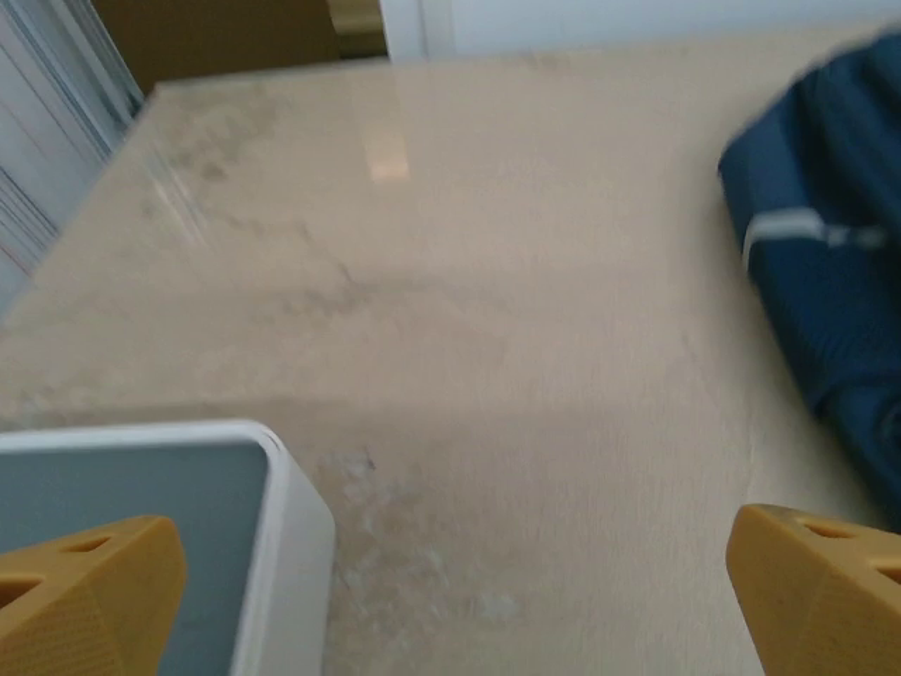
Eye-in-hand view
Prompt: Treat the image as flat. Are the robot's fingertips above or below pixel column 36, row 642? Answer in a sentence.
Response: The robot's fingertips appear above pixel column 36, row 642 in the image.

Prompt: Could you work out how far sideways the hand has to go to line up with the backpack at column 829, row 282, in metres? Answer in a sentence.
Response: Lining my fingers up with the backpack at column 829, row 282 takes a sideways move of 0.146m right.

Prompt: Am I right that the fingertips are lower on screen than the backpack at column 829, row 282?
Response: Yes.

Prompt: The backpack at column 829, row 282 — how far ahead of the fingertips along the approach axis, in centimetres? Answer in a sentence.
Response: Depth-wise, along the approach, the backpack at column 829, row 282 lies in front of the fingers by 13.5cm.

